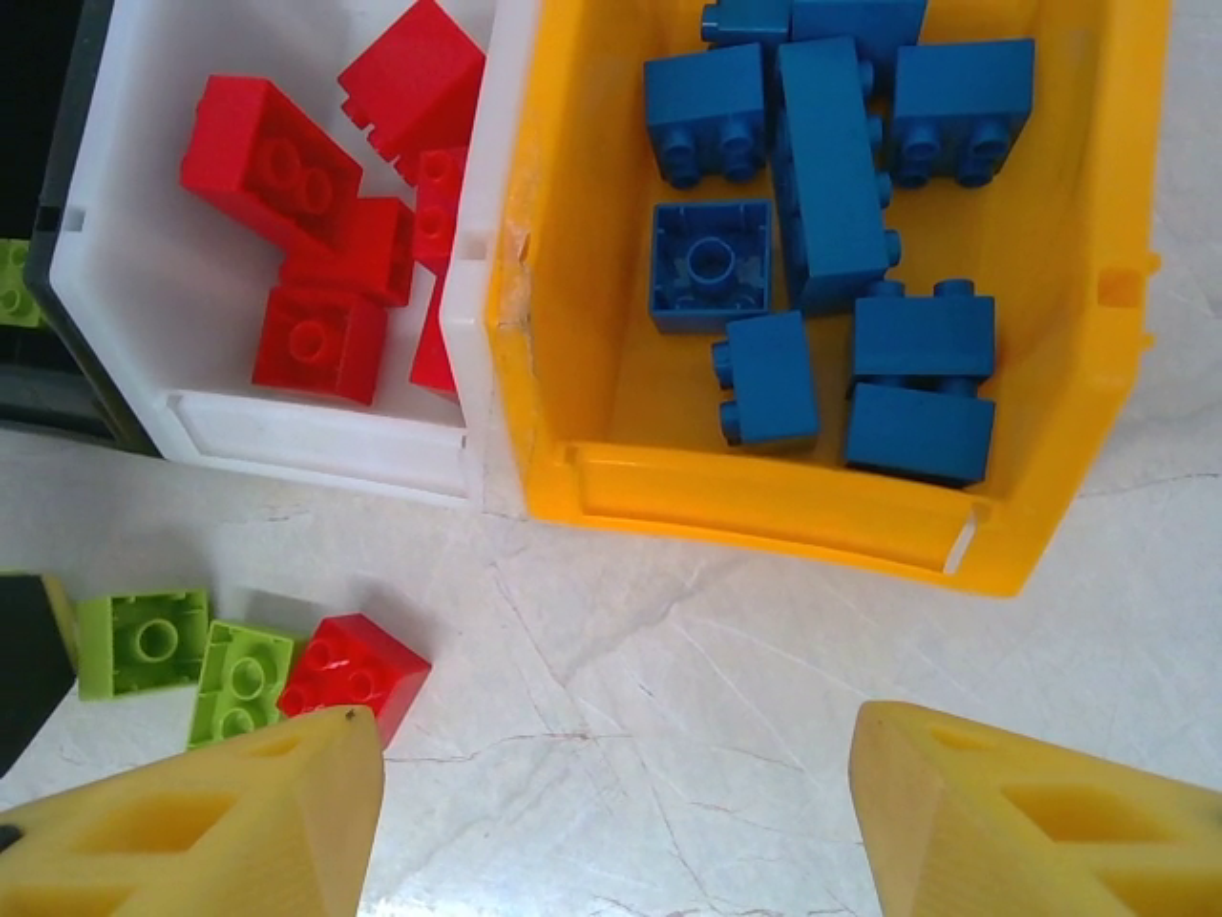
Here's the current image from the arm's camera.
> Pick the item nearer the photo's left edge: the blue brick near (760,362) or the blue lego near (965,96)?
The blue brick.
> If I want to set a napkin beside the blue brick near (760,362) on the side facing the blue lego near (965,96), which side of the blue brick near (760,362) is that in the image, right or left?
Right.
